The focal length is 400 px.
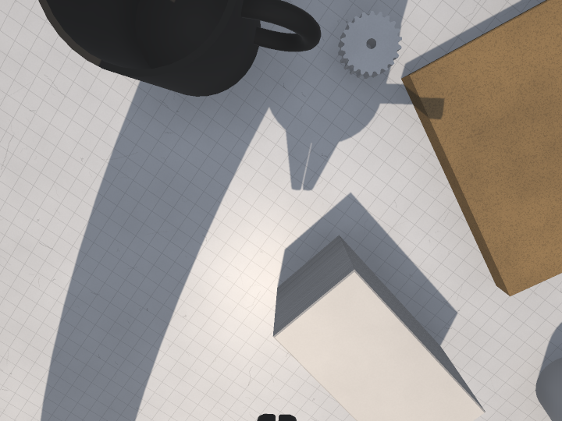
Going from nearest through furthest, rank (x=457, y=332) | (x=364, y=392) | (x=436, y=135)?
(x=364, y=392) → (x=436, y=135) → (x=457, y=332)

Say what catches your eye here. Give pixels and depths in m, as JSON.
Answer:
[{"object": "gear", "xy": [375, 38], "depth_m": 0.241}, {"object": "mug", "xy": [178, 36], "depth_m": 0.255}, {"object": "box", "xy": [366, 344], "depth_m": 0.222}]

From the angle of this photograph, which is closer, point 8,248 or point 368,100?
point 368,100

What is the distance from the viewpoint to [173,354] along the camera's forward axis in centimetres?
30.6

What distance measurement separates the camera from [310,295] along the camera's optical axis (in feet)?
0.76

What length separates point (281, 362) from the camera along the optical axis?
305mm

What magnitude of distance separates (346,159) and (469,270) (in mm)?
121

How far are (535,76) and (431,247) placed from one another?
0.12m

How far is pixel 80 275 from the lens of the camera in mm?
295

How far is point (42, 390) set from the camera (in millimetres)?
316

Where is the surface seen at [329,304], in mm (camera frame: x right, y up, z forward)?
(26, -51, 217)

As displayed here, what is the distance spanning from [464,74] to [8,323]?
367 millimetres

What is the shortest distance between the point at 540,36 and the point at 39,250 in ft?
1.18

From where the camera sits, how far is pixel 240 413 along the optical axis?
0.32 meters

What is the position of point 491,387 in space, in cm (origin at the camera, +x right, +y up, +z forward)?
(16.1, -13.5, 30.5)

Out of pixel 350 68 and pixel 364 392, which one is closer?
pixel 364 392

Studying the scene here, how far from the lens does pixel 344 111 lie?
266mm

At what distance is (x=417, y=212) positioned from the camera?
0.28m
